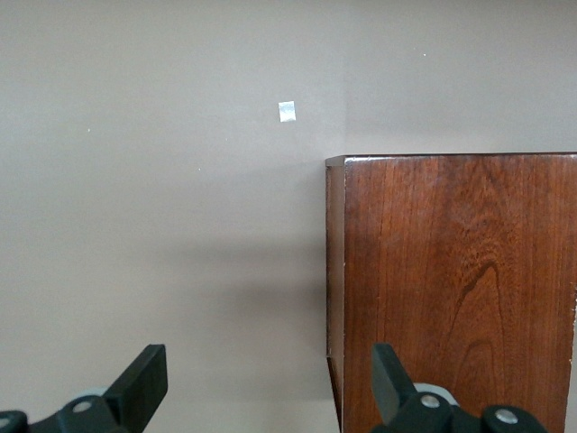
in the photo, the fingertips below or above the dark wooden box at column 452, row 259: below
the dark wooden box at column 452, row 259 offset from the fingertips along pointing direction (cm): 20.5
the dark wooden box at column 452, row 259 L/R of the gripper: right
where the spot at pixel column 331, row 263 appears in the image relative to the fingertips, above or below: above
